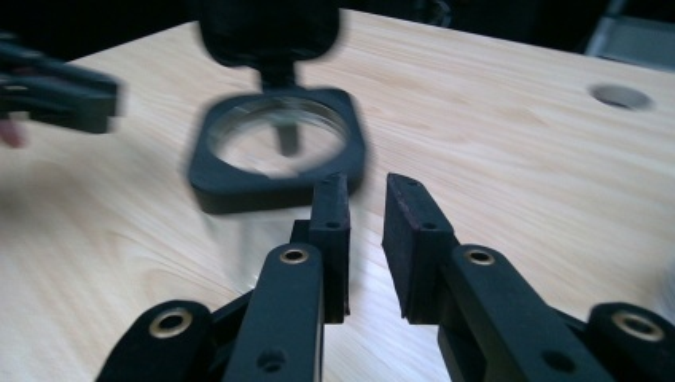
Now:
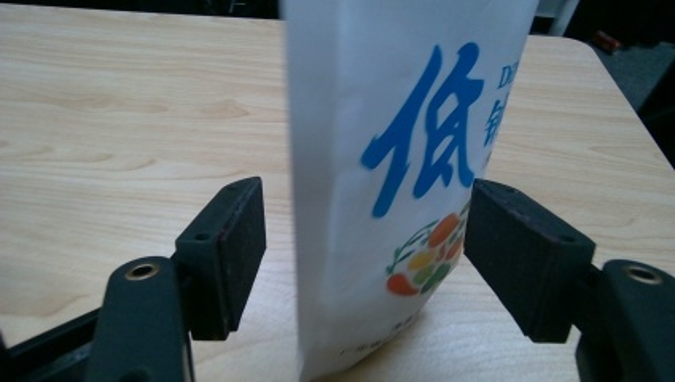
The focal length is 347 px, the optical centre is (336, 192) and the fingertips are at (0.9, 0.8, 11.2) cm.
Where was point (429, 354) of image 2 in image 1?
out of view
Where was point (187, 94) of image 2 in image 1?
[482, 95]
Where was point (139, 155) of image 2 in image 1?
[449, 131]
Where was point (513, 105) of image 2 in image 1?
out of view
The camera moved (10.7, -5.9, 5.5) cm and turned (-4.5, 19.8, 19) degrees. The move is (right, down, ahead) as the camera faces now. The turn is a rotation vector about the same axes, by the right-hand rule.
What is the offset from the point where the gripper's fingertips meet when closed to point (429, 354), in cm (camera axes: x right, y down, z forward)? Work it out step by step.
In image 1: out of view, so can't triangulate
Depth ≈ 15.0 cm
Right of the camera = (x − centre x) × depth / focal length = (429 − 336) × 15.0 / 347 = 4.0 cm
Down from the camera = (y − centre y) × depth / focal length = (354 − 192) × 15.0 / 347 = 7.0 cm
Offset = (right, down, depth) − fingertips = (4.0, 7.0, 15.0) − (0.9, 0.8, 11.2) = (3.1, 6.2, 3.8) cm
Between the fingers? no
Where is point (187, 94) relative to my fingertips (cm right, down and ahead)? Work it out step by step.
In image 1: (482, 95)
Lens distortion: small
Corrected for the turn = (482, 95) rotated by (4.5, -19.8, -19) degrees = (317, 50)
Disparity in x = 317 − 187 = 130 px
Pixels from centre = 317 − 336 = -19 px
Depth = (focal length × move right − pixels from centre × move ahead) / disparity = (347 × 10.7 − (-19) × 5.5) / 130 = (3712.9 − (-104.5)) / 130 = 3817.4 / 130 = 29.4 cm
Right of the camera = (x − centre x) × depth / focal length = (187 − 336) × 29.4 / 347 = -12.6 cm
Down from the camera = (y − centre y) × depth / focal length = (94 − 192) × 29.4 / 347 = -8.3 cm
Offset = (right, down, depth) − fingertips = (-12.6, -8.3, 29.4) − (0.9, 0.8, 11.2) = (-13.5, -9.1, 18.2) cm
Between the fingers? no
